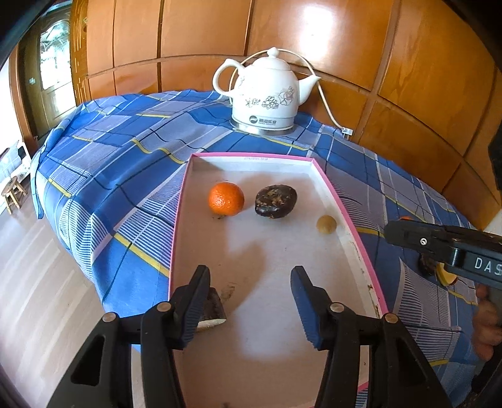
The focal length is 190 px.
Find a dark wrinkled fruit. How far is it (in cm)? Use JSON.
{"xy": [274, 201], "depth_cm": 20.7}
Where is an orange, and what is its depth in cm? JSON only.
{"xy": [225, 200], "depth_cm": 19.7}
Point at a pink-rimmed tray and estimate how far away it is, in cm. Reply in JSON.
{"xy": [259, 359], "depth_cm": 12.7}
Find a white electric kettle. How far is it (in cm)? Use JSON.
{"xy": [267, 94], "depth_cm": 31.9}
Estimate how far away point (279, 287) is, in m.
0.172
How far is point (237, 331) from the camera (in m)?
0.142
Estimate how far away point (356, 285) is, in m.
0.180
